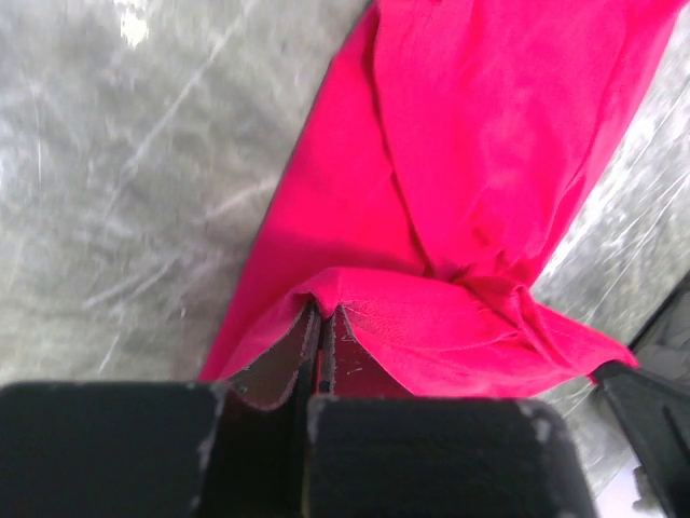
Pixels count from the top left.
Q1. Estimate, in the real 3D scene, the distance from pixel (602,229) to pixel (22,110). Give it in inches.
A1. 15.1

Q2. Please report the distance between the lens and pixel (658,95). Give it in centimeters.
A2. 30.6

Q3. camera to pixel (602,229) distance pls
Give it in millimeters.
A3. 348

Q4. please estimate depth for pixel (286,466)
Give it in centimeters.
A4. 5.8

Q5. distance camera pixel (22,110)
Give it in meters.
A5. 0.134

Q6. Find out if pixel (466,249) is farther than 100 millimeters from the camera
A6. Yep.

